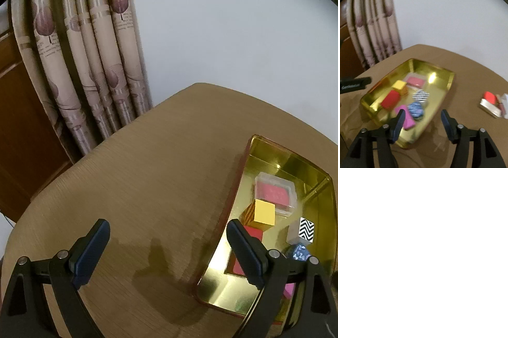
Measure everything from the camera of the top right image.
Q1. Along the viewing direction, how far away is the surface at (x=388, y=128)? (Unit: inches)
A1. 2.6

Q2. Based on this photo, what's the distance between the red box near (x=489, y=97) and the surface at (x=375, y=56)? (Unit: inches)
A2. 35.4

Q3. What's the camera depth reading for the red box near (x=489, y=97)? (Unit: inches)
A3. 7.4

